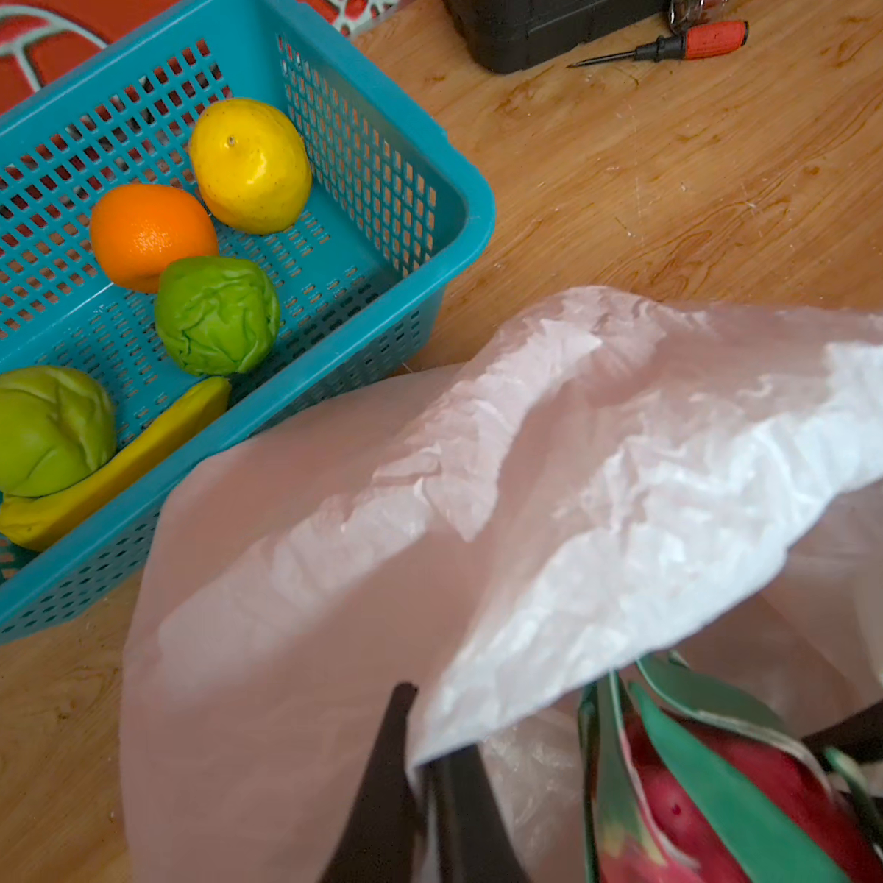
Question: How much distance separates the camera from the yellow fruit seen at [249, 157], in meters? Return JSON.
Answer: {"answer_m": 0.308}

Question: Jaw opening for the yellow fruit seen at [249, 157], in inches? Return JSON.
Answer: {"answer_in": 2.8}

